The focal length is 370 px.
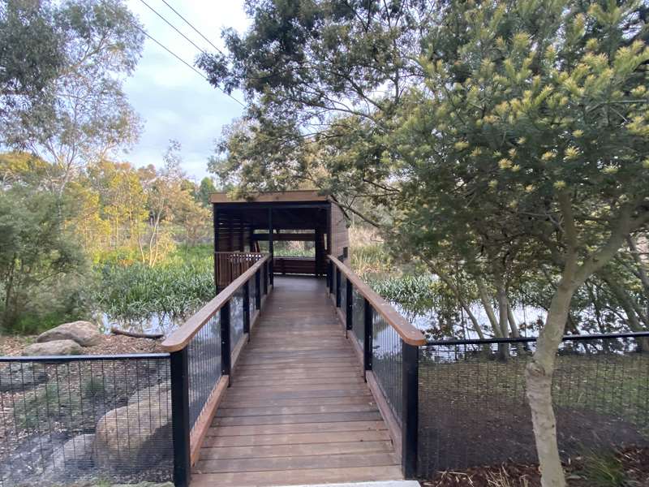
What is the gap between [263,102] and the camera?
21.2 ft

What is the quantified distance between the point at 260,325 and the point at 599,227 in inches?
172

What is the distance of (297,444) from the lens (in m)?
2.51

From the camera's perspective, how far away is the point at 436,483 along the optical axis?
2154 millimetres

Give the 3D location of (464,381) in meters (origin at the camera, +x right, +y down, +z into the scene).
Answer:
(0.89, 0.88, 2.35)

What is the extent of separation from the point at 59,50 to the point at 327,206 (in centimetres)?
907

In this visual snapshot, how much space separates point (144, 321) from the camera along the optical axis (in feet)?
32.1

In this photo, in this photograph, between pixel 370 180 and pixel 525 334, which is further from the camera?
pixel 525 334

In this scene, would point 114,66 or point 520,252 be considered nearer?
point 520,252

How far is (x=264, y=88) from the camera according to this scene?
6230 mm

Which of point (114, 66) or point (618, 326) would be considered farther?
point (114, 66)

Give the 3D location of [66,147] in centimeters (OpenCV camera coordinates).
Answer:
(-1068, -399, 1526)

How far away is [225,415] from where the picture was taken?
114 inches

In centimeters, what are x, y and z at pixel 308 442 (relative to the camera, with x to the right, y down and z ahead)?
(-11, 137, 253)

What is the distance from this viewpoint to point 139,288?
10.9 metres

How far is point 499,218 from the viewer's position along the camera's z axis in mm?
2475

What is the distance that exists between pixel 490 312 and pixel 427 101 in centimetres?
517

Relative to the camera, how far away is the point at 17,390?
4.45m

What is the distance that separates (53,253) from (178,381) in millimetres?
8288

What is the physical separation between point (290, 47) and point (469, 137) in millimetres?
5271

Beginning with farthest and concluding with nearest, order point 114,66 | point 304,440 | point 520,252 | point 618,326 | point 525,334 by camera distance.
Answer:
1. point 114,66
2. point 525,334
3. point 618,326
4. point 520,252
5. point 304,440

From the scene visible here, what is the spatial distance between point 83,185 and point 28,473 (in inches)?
655

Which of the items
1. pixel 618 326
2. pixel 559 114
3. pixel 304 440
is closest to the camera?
pixel 559 114
